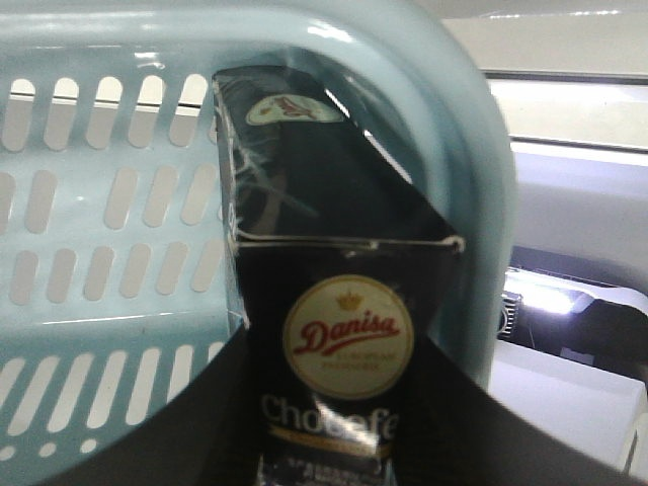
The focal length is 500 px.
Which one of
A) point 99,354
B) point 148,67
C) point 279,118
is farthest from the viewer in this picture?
point 99,354

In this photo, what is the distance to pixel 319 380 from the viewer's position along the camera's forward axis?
0.287 ft

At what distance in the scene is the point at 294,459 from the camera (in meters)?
0.10

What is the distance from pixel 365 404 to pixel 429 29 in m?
0.07

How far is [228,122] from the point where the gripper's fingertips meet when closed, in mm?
70

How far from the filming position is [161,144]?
23.7 cm

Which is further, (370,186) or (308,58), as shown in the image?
(308,58)

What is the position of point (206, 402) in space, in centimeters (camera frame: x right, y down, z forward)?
(-2.0, 2.8, 7.8)

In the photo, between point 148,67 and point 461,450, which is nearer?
point 461,450

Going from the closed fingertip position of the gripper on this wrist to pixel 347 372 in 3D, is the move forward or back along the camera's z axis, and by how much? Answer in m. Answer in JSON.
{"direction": "back", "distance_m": 0.033}

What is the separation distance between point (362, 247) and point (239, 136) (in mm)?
59

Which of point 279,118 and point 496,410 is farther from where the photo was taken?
point 279,118

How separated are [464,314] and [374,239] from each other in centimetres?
4.1

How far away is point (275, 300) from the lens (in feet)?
0.27

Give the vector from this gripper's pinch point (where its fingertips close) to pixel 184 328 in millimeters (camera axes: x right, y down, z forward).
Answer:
(-81, 27, 155)

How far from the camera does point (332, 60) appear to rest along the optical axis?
0.10 metres

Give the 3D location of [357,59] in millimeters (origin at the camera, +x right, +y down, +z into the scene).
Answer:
(5, -33, 98)

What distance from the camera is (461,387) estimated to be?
8.4 centimetres

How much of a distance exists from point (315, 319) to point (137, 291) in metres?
0.21

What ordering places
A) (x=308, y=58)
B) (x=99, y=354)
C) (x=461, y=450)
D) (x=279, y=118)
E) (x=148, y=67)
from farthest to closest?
(x=99, y=354)
(x=148, y=67)
(x=308, y=58)
(x=279, y=118)
(x=461, y=450)

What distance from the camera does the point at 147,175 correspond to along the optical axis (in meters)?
0.24

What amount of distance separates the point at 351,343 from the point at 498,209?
1.69 inches

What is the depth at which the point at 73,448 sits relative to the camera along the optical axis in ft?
0.79

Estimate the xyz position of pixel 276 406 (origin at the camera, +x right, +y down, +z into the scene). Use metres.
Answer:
(-0.009, 0.031, 0.086)

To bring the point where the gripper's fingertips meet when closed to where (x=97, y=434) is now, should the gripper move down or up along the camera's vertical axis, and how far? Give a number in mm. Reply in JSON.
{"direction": "down", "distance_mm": 73}

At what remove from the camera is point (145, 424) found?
2.84 inches

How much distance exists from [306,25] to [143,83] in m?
0.14
